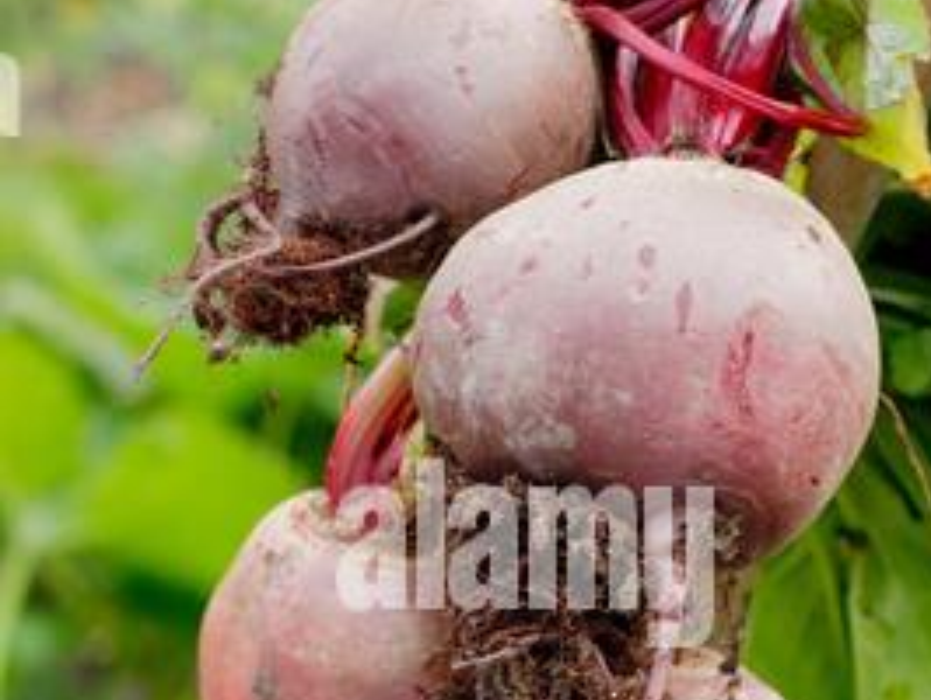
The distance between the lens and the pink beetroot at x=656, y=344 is 61 cm.
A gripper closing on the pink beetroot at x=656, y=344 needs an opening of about 8 cm.
